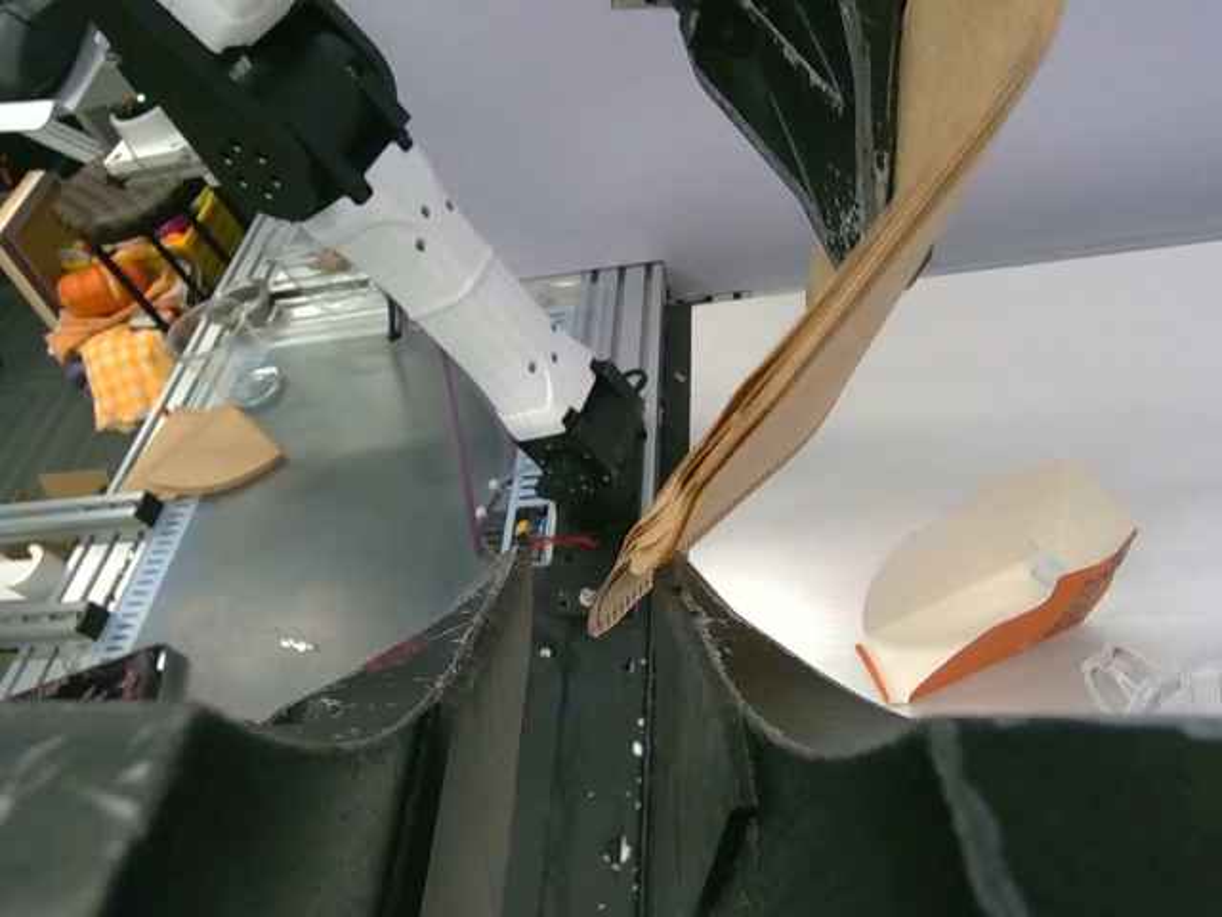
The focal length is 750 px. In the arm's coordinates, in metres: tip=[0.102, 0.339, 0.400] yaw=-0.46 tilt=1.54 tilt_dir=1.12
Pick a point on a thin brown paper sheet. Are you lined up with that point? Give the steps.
Thin brown paper sheet: pixel (974, 52)
Going straight down, the gripper lands at: (728, 885)
Offset right in the image: about 0.079 m
Offset up in the image: about 0.061 m
Image right, in the arm's axes = (cos(yaw), sin(yaw)) = (cos(-0.46), sin(-0.46)) = (0.896, -0.444)
Image up, in the arm's axes = (-sin(yaw), cos(yaw)) = (0.444, 0.896)
Move = offset right * image right + offset up * image up = 0.079 * (0.896, -0.444) + 0.061 * (0.444, 0.896) = (0.098, 0.020) m
Target = tip + move = (0.102, 0.339) + (0.098, 0.020) = (0.200, 0.359) m
Distance to move = sqrt(0.098^2 + 0.020^2) = 0.100 m
Lined up (within 0.02 m)? 0.100 >= 0.02, so no
